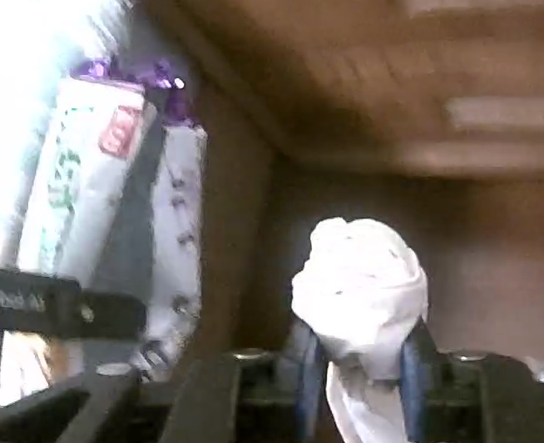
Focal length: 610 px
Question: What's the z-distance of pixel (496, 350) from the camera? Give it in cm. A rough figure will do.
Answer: 65 cm

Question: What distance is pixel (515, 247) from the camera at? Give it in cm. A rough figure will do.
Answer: 69 cm

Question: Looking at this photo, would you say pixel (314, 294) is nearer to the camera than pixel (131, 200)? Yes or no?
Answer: Yes

